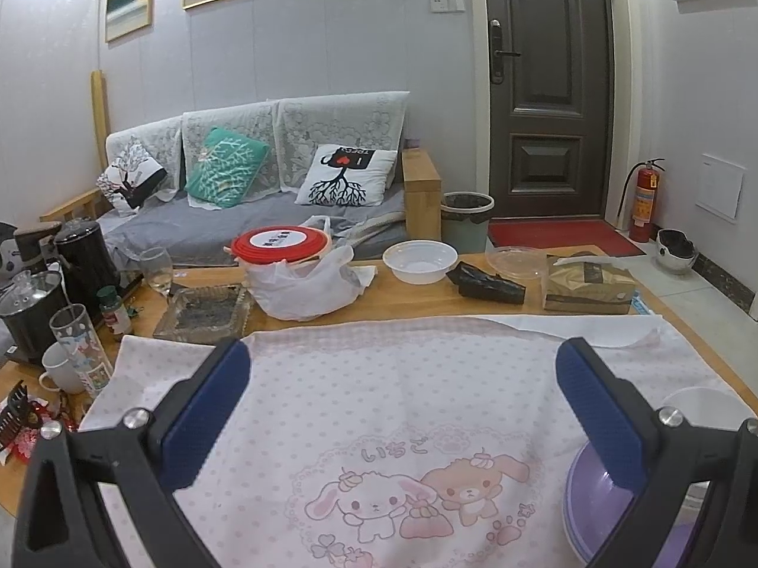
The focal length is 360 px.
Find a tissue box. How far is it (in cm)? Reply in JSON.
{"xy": [581, 286], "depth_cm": 53.0}
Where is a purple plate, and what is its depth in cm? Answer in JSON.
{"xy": [594, 505], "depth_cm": 22.5}
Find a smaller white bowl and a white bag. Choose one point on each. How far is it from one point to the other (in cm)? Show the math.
Smaller white bowl: at (423, 259), depth ~ 74.5 cm
White bag: at (302, 292), depth ~ 52.7 cm
Offset across the image ~ 19.7 cm
Depth offset = 74.5 - 52.7 = 21.8 cm
Distance = sqrt(offset across the image**2 + depth offset**2) = sqrt(19.7**2 + 21.8**2) = 29.4 cm
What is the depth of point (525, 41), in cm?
184.1
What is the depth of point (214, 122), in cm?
164.2
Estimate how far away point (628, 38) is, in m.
1.643
